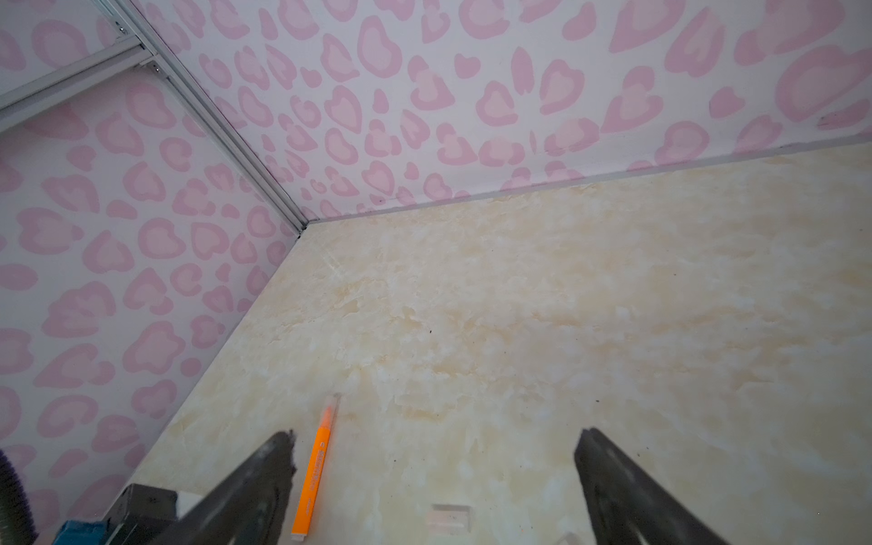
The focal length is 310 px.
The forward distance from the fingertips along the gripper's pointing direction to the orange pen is 0.177 m.
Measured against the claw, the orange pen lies left.
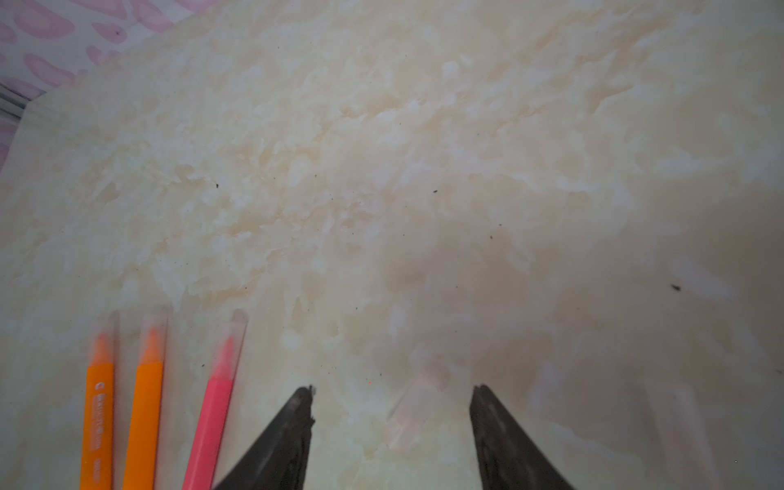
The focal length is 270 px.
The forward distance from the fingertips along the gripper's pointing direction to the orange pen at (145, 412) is 0.066 m.
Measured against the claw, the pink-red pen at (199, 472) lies left.
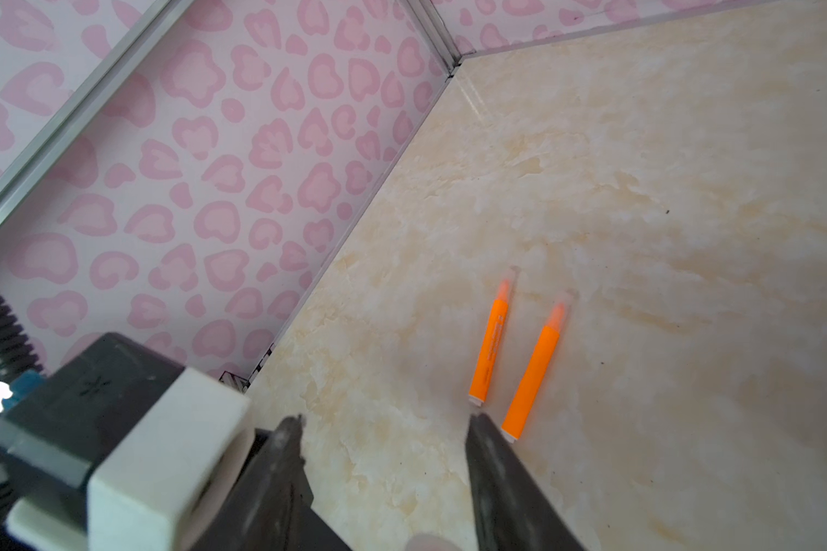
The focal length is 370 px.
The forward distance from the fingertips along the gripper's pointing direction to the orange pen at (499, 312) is 0.235 m.
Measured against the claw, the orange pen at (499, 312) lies right.
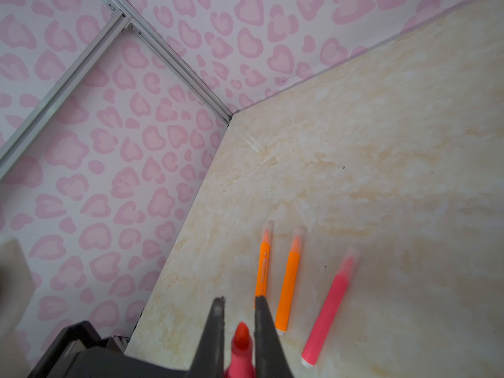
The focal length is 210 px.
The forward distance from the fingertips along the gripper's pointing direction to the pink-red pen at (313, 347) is 0.071 m.
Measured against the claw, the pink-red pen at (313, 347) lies right.
